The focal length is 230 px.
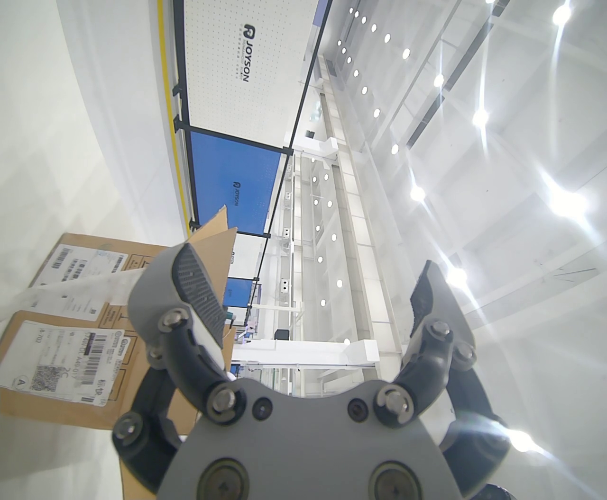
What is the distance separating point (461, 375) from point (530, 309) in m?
4.85

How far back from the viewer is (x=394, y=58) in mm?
5771

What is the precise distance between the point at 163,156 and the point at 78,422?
7.758ft

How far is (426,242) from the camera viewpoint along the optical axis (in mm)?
5044

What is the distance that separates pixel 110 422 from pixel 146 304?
0.26 m

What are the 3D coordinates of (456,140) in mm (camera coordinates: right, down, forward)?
(2897, -2163, 4389)

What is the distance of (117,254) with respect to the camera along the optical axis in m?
0.31

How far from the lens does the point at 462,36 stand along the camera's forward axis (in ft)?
13.23

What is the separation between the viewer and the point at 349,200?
6.73 metres

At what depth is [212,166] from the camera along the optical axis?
2.52 metres

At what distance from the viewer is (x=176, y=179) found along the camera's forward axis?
2399 millimetres

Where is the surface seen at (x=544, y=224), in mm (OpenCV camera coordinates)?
(3533, -372, 3204)

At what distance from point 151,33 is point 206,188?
1528 mm

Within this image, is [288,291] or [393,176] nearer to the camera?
[393,176]

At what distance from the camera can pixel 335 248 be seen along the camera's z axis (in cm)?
734.5

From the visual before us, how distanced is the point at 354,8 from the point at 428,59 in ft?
15.74

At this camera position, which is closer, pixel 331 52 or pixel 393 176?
pixel 393 176

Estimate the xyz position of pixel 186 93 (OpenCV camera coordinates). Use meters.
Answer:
(-1.115, -1.400, 1.949)

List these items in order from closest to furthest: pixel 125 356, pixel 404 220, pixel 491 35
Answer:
pixel 125 356 → pixel 491 35 → pixel 404 220

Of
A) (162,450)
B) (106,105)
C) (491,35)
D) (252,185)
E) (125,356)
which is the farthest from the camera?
(491,35)

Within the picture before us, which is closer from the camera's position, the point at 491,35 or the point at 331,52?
the point at 491,35

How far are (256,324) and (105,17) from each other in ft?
22.39

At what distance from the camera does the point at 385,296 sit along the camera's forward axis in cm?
579.6
